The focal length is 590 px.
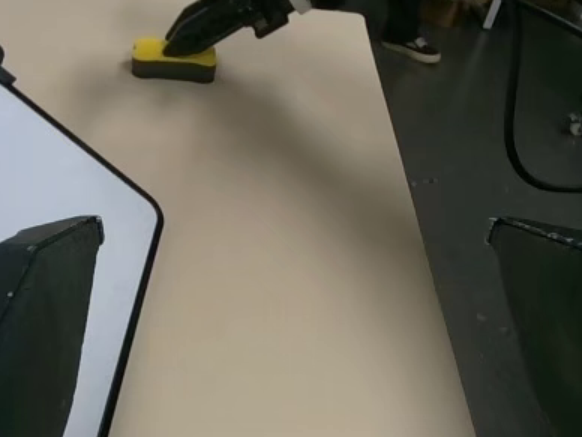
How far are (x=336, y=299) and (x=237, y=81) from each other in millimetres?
237

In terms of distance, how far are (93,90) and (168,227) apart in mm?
163

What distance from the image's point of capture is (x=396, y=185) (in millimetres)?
424

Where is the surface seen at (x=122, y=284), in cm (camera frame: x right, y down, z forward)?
(-8.7, 3.4, 30.0)

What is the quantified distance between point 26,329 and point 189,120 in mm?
383

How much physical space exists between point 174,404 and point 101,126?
0.749 ft

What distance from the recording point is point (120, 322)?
0.28 m

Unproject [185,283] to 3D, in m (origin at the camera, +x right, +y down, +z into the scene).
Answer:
(-0.058, 0.035, 0.322)

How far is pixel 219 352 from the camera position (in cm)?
29.3

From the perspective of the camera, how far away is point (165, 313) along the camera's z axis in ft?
0.99

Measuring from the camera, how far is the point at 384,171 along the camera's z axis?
434mm

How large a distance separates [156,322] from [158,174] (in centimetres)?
12.3

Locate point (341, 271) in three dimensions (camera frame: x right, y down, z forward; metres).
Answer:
(0.029, 0.031, 0.353)

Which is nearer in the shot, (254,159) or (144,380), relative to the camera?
(144,380)

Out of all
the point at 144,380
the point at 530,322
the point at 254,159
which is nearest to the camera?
the point at 530,322

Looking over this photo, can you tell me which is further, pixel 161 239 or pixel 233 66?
pixel 233 66

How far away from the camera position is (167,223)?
0.35 m

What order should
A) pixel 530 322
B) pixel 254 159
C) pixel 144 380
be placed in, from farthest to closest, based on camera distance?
pixel 254 159 > pixel 144 380 > pixel 530 322

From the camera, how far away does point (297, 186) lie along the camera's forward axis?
405 millimetres

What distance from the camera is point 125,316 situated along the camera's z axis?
0.949 feet

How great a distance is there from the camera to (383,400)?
291 millimetres

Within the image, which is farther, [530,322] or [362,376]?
[362,376]

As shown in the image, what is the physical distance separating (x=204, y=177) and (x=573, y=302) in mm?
329
